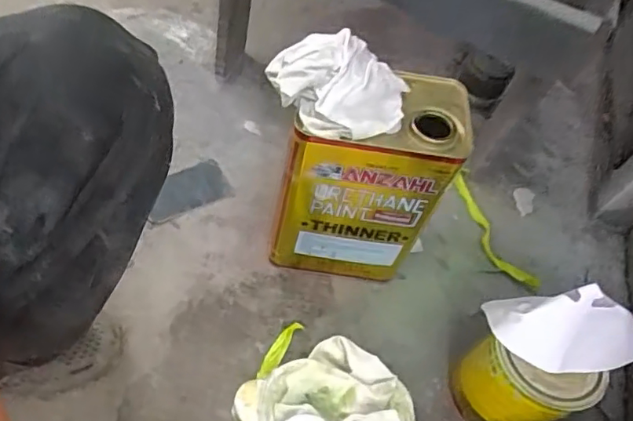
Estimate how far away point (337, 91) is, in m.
0.512
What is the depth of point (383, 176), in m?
0.596
